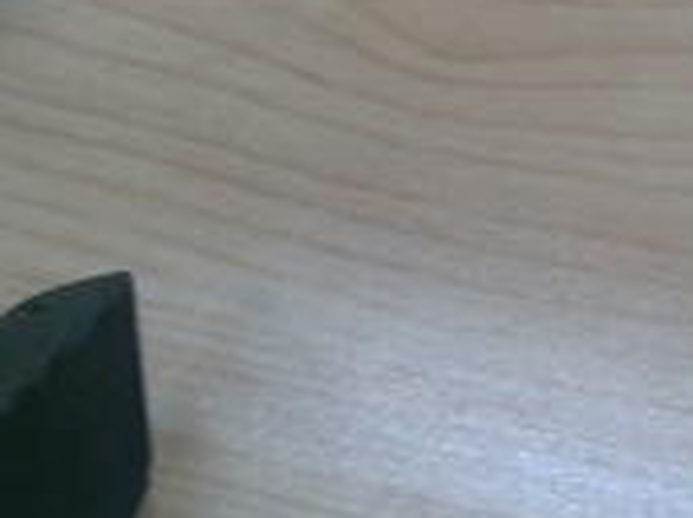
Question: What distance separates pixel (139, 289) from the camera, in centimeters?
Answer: 11.5 cm

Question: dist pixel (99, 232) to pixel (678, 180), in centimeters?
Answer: 7.8 cm

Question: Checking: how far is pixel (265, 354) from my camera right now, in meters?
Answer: 0.109 m

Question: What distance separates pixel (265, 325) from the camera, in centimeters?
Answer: 11.1 cm

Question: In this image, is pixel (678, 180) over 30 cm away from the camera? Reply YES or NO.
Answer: NO

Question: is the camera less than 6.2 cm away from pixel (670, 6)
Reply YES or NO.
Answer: NO

